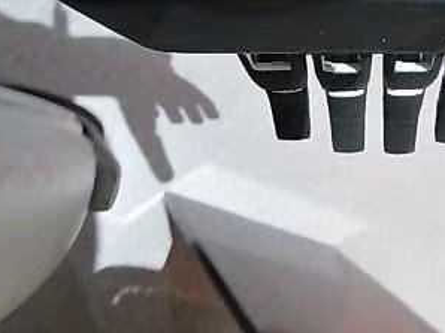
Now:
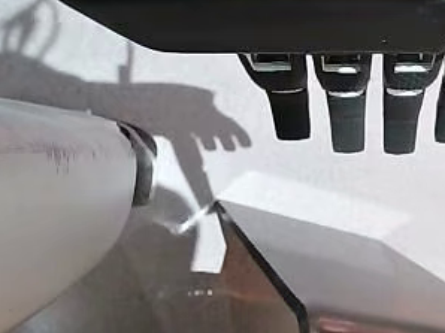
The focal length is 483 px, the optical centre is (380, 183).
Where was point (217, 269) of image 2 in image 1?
[159, 265]
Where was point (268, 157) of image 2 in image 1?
[227, 151]
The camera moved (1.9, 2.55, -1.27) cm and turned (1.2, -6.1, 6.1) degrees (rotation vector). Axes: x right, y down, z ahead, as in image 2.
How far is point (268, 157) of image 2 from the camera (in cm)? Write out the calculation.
Same point in image 1: (227, 151)
Lens distortion: small
With the camera's turn undone = (227, 151) rotated by (-1.2, 6.1, -6.1) degrees = (280, 175)
Parallax in y = 175 - 157 = 18 px
Pixels from centre = 175 - 183 = -8 px
Depth = (focal length * move down - pixels from centre * move ahead) / parallax = (483 * 2.55 - (-8) * (-1.27)) / 18 = (1231.65 - 10.16) / 18 = 1221.49 / 18 = 67.9 cm
